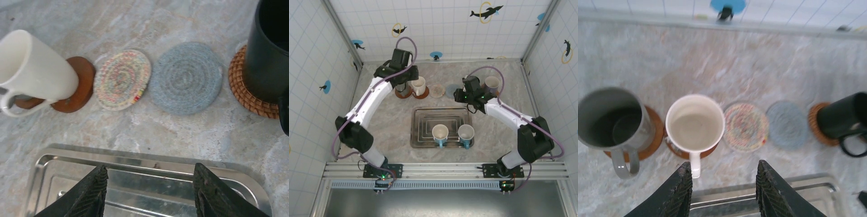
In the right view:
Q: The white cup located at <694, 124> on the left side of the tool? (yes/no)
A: Yes
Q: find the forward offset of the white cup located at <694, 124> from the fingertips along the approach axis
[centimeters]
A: Approximately 22.3 centimeters.
